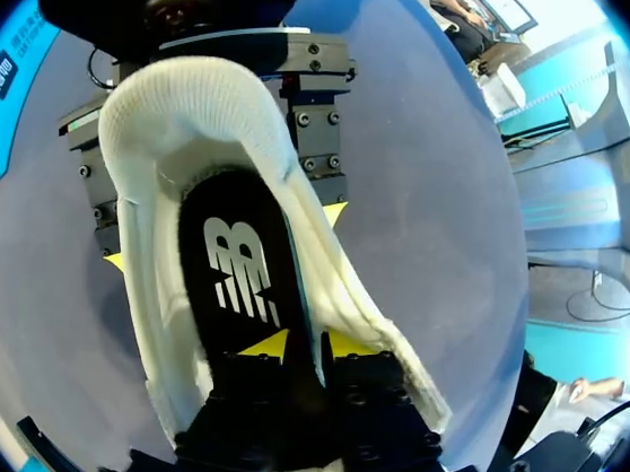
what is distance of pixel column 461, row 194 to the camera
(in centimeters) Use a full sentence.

Looking through the camera, pixel column 461, row 194 is about 21.3cm away.

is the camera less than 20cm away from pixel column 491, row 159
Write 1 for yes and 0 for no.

0

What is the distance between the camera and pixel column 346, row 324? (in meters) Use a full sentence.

Pixel column 346, row 324 has a depth from the camera of 0.092m.

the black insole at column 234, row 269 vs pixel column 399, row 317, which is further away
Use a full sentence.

When the black insole at column 234, row 269 and pixel column 399, row 317 are compared by camera distance, the farther is pixel column 399, row 317.

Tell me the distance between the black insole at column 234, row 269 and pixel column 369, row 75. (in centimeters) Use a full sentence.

The segment joining the black insole at column 234, row 269 and pixel column 369, row 75 has a length of 21.4cm.

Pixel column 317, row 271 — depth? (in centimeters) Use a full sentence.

Pixel column 317, row 271 lies at roughly 8.5cm from the camera.

